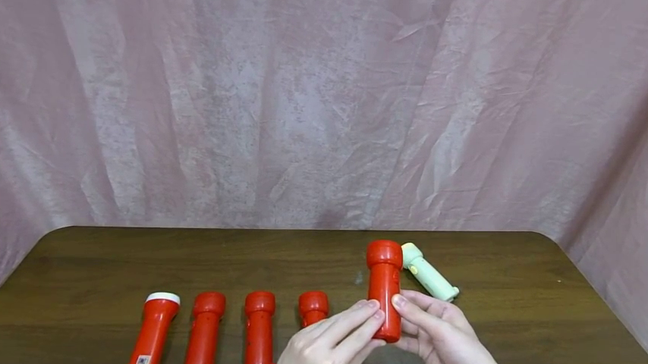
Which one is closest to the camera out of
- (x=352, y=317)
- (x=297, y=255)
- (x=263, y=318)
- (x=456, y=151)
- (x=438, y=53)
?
(x=352, y=317)

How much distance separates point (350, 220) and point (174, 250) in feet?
1.106

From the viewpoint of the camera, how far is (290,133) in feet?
1.902

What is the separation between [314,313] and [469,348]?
253mm

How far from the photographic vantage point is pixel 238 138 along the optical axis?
0.577m

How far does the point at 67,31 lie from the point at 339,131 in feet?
1.284

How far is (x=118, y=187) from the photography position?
25.20 inches

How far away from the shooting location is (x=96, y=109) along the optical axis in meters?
0.528

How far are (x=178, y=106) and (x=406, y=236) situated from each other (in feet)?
1.706

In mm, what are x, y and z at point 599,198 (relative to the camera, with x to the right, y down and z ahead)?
(528, 34, 709)

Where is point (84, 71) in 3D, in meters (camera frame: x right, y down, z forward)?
(-0.326, -0.166, 0.482)

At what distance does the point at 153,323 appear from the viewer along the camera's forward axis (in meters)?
0.536

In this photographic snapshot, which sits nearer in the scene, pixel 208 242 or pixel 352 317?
pixel 352 317

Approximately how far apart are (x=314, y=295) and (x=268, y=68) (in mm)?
384

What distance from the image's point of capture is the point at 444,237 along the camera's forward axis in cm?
76.7

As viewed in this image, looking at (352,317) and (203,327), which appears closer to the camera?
(352,317)

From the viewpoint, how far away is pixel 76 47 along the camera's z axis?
45.8 cm

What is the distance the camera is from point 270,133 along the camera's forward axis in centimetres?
57.4

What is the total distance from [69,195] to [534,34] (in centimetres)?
78.6

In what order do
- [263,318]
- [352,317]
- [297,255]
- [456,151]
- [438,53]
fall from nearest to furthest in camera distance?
[352,317], [438,53], [263,318], [456,151], [297,255]

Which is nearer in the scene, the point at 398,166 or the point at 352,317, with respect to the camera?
the point at 352,317

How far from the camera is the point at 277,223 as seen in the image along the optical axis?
73.5cm

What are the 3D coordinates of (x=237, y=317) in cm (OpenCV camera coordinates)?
(-13.3, 22.9, 58.9)
